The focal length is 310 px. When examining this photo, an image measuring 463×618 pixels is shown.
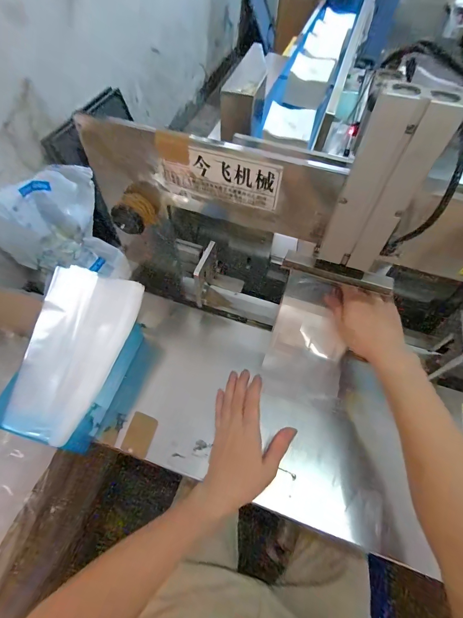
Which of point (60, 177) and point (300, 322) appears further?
point (60, 177)

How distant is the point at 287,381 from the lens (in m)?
0.507

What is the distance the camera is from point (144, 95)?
1.812 metres

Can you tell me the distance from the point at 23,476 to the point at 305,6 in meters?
2.831

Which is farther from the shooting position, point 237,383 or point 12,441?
point 12,441

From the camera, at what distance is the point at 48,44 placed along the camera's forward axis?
1122mm

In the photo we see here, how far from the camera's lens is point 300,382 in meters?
0.504

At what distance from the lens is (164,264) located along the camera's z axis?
54.5 centimetres

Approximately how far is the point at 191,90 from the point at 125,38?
85.7 centimetres

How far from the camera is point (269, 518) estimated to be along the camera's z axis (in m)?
0.570

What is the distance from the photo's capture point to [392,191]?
0.283 m

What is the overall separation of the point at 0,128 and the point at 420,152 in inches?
52.71

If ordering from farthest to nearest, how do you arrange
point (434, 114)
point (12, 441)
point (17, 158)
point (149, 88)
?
1. point (149, 88)
2. point (17, 158)
3. point (12, 441)
4. point (434, 114)

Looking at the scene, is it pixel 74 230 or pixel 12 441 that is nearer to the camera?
pixel 12 441

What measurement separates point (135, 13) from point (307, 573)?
91.29 inches

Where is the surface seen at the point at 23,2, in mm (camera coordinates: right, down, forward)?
(-686, -1014, 1011)

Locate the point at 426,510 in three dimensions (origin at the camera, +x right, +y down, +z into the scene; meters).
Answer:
(0.203, 0.210, 0.319)

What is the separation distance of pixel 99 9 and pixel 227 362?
168.1 centimetres

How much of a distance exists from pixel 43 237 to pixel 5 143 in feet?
1.125

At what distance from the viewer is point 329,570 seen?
20.61 inches

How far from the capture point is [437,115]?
227 millimetres

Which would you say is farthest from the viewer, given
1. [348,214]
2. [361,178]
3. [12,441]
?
[12,441]

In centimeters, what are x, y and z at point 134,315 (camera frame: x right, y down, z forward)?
(-14.1, 0.9, 44.3)
